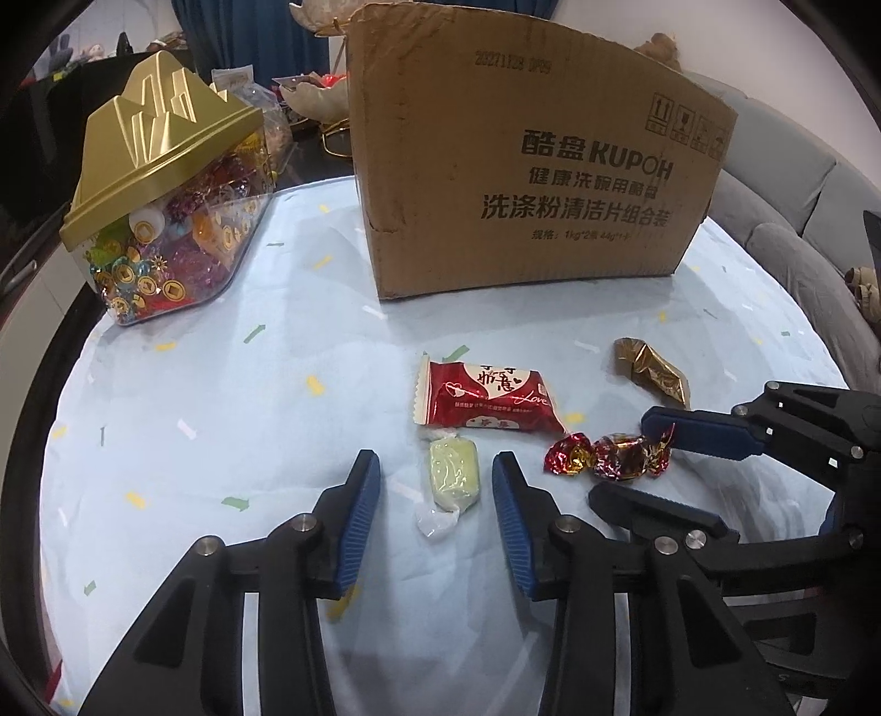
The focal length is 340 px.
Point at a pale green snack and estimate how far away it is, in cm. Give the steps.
Location: (451, 456)
Opposite edges: (430, 476), (478, 473)
Span in pixels = sqrt((478 - 430)**2 + (476 - 473)**2) = 48 px
Real span ~ 1.7 cm
Depth = focal length * real span / span in pixels = 340 * 1.7 / 48 = 12.0 cm
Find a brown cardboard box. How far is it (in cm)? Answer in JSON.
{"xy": [518, 147], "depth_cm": 12.2}
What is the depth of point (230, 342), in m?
0.164
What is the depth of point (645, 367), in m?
0.148
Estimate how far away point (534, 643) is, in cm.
8.5
